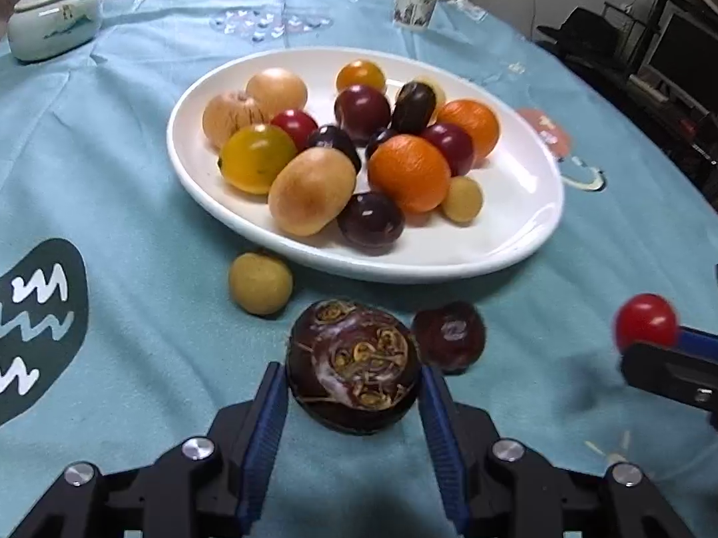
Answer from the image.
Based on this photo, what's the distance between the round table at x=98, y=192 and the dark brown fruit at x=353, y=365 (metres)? About 0.203 metres, straight-line.
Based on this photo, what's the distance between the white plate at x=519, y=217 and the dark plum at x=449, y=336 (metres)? About 0.115 metres, straight-line.
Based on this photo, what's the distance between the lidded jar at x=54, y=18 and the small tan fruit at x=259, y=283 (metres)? About 0.458 metres, straight-line.
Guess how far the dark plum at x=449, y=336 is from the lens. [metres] 0.167 metres or so.
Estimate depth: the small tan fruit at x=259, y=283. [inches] Somewhere near 6.7 inches.
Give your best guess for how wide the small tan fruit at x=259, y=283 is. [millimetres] The small tan fruit at x=259, y=283: about 30 millimetres.
